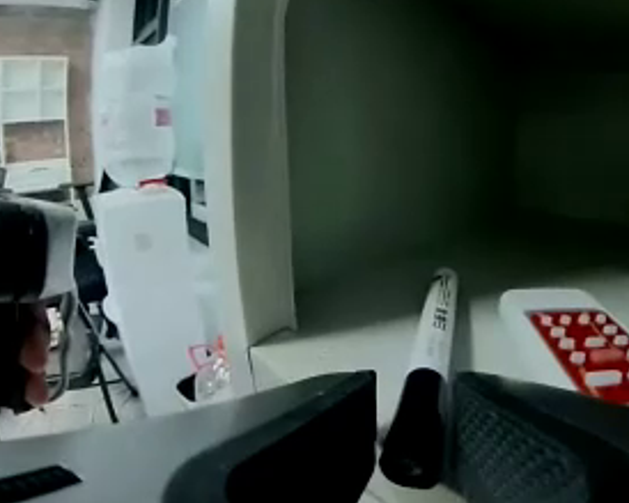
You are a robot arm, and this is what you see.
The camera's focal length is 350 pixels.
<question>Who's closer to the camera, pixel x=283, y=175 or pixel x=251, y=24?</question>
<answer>The nearer one is pixel x=251, y=24.</answer>
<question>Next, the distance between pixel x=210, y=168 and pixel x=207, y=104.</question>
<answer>Straight line: 3 cm.</answer>
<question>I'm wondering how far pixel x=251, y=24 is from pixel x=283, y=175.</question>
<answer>They're about 7 cm apart.</answer>
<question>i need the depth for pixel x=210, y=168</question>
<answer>16 cm or so.</answer>
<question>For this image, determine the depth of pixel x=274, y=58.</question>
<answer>Looks like 14 cm.</answer>
